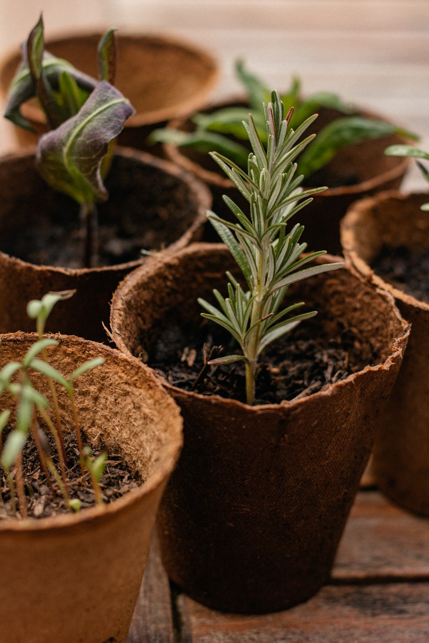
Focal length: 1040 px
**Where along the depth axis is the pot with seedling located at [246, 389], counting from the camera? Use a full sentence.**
In this image, the depth of the pot with seedling located at [246, 389] is roughly 29.9 centimeters.

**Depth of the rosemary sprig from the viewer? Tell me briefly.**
The rosemary sprig sits 27.2 centimeters from the camera.

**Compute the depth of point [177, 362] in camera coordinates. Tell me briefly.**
The range from the camera to point [177, 362] is 31.3 centimeters.

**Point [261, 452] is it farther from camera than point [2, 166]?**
No

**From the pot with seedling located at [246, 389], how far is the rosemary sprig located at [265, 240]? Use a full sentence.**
Between the pot with seedling located at [246, 389] and the rosemary sprig located at [265, 240], the distance is 4.9 centimeters.

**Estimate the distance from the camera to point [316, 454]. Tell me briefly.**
The z-distance from the camera to point [316, 454] is 27.6 centimeters.

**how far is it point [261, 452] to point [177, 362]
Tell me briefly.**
From point [261, 452] to point [177, 362] it is 5.5 centimeters.

